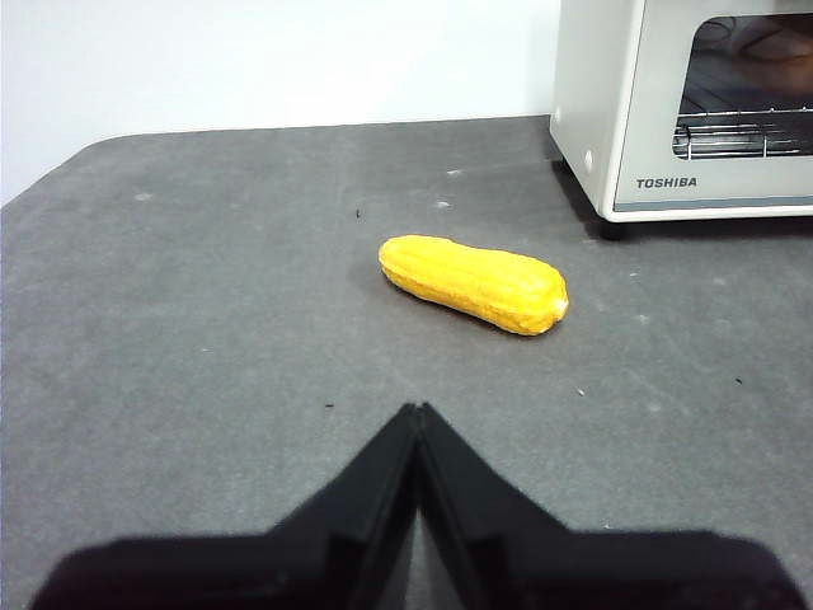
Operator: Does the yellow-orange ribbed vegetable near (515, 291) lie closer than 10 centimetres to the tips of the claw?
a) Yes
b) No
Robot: b
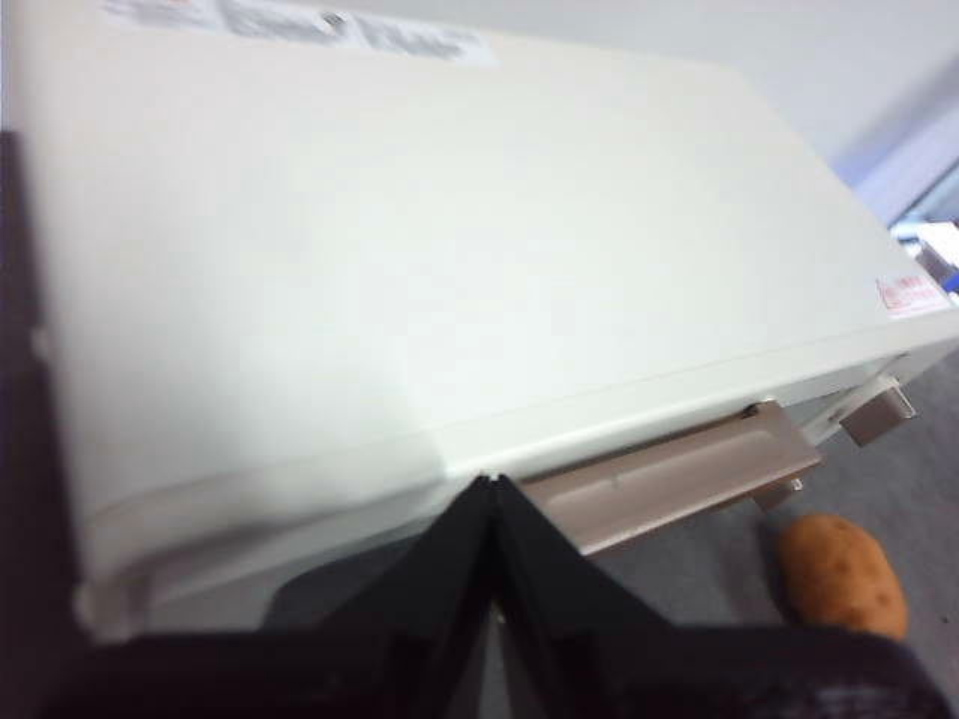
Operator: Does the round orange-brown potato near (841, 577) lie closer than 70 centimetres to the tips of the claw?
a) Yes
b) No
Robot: a
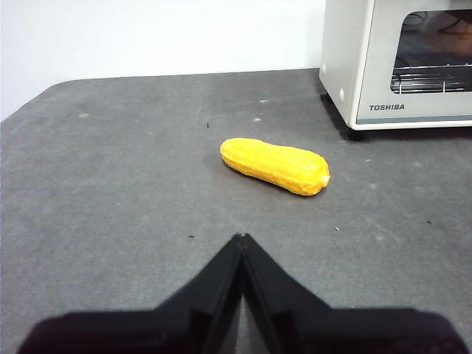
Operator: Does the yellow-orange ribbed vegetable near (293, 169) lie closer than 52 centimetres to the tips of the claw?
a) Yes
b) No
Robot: a
